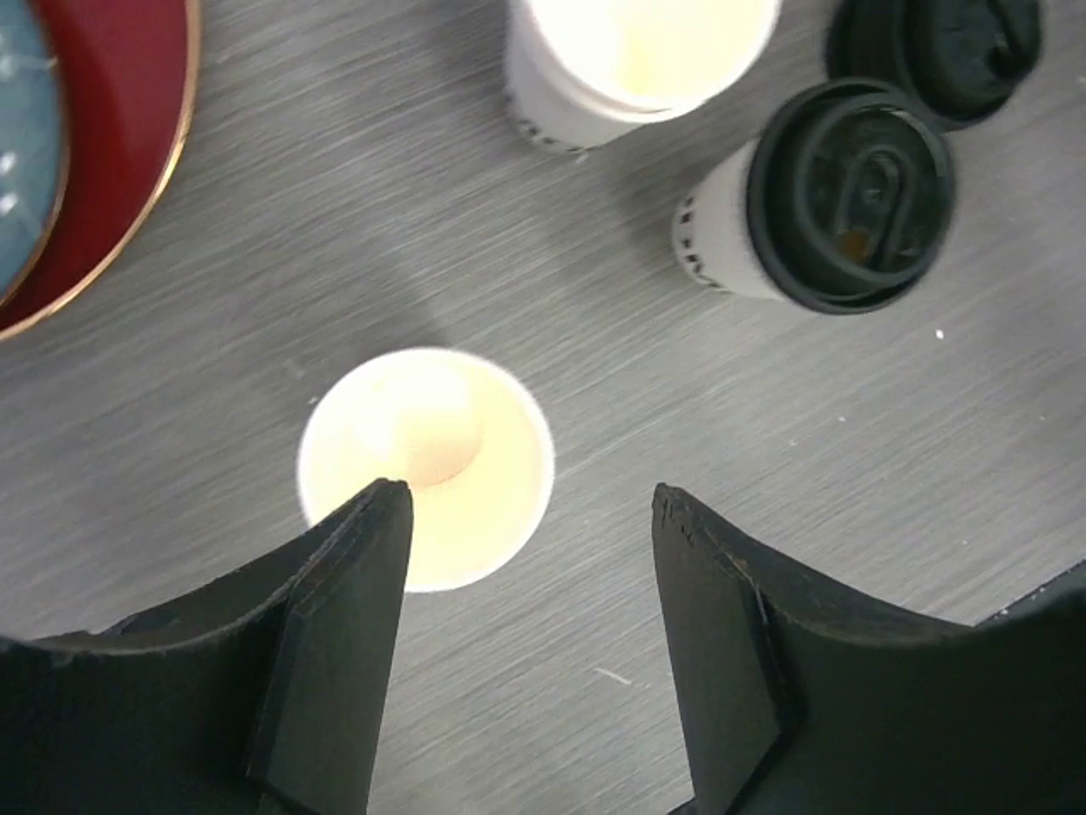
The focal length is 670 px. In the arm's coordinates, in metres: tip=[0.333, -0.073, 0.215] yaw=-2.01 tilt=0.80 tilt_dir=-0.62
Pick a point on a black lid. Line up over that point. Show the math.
Black lid: at (959, 55)
Spot straight below the gripper: (465, 412)
Error right in the image ≈ 0.233 m
Error up in the image ≈ 0.171 m
Image right, in the arm's axes = (cos(yaw), sin(yaw)) = (cos(-2.01), sin(-2.01)) = (-0.425, -0.905)
Image up, in the arm's axes = (-sin(yaw), cos(yaw)) = (0.905, -0.425)
Move = error right * image right + error up * image up = 0.233 * (-0.425, -0.905) + 0.171 * (0.905, -0.425) = (0.056, -0.284) m
New position = tip + move = (0.333, -0.073) + (0.056, -0.284) = (0.389, -0.357) m
Length of the move = sqrt(0.056^2 + (-0.284)^2) = 0.289 m
Lined up before the move (within 0.02 m)? 0.289 >= 0.02, so no
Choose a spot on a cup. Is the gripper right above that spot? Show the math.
Cup: at (827, 213)
Spot straight below the gripper: (465, 412)
Error right in the image ≈ 0.124 m
Error up in the image ≈ 0.080 m
Image right, in the arm's axes = (cos(yaw), sin(yaw)) = (cos(-2.01), sin(-2.01)) = (-0.425, -0.905)
Image up, in the arm's axes = (-sin(yaw), cos(yaw)) = (0.905, -0.425)
Move = error right * image right + error up * image up = 0.124 * (-0.425, -0.905) + 0.080 * (0.905, -0.425) = (0.020, -0.146) m
New position = tip + move = (0.333, -0.073) + (0.020, -0.146) = (0.353, -0.219) m
Length of the move = sqrt(0.020^2 + (-0.146)^2) = 0.147 m
Lined up (within 0.02 m)? 0.147 >= 0.02, so no
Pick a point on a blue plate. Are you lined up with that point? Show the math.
Blue plate: at (31, 119)
Spot straight below the gripper: (465, 412)
Error right in the image ≈ -0.177 m
Error up in the image ≈ 0.126 m
Image right, in the arm's axes = (cos(yaw), sin(yaw)) = (cos(-2.01), sin(-2.01)) = (-0.425, -0.905)
Image up, in the arm's axes = (-sin(yaw), cos(yaw)) = (0.905, -0.425)
Move = error right * image right + error up * image up = -0.177 * (-0.425, -0.905) + 0.126 * (0.905, -0.425) = (0.189, 0.107) m
New position = tip + move = (0.333, -0.073) + (0.189, 0.107) = (0.522, 0.034) m
Length of the move = sqrt(0.189^2 + 0.107^2) = 0.217 m
Lined up (within 0.02 m)? 0.217 >= 0.02, so no
